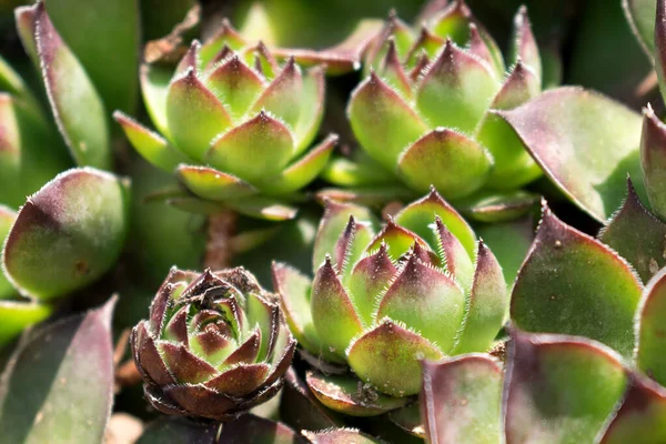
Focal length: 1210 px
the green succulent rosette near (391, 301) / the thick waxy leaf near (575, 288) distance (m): 0.024
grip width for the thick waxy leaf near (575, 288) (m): 0.016
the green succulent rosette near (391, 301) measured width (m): 0.028
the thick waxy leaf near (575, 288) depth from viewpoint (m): 0.153
